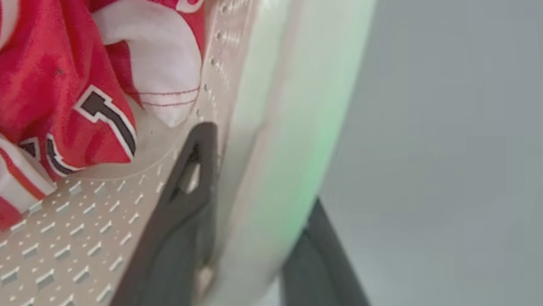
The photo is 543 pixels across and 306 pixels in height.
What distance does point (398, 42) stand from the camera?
235mm

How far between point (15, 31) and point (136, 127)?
2.75 inches

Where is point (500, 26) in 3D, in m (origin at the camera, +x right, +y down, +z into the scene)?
(0.118, -0.066, 0.236)

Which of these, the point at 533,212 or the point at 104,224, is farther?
the point at 533,212

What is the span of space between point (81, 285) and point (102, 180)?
6.0cm

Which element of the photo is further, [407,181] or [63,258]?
[407,181]

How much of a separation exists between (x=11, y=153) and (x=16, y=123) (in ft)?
0.040

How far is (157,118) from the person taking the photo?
21.5cm

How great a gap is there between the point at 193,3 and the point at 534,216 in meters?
0.213

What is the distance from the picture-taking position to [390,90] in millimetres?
240

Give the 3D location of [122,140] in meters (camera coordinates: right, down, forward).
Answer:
(-0.068, -0.006, 0.200)

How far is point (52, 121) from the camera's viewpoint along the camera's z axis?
0.594 ft

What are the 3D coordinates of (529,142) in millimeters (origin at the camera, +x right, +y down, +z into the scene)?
(137, -6, 250)

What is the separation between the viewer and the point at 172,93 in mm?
210

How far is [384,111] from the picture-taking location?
9.52 inches

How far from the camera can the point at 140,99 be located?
21.3cm

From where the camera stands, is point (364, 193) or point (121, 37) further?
point (364, 193)

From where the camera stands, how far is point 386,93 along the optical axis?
24.0cm

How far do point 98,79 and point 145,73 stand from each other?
2.6cm

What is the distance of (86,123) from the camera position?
0.619ft

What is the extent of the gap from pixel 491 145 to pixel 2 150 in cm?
23.8
